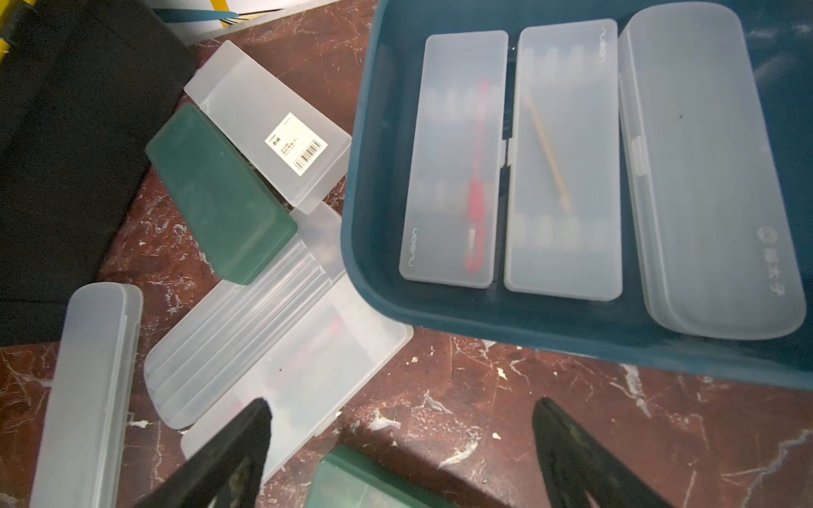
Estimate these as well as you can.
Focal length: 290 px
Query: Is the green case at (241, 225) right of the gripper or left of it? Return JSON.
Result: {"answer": "left"}
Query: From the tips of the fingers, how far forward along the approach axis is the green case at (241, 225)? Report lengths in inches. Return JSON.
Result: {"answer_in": 6}
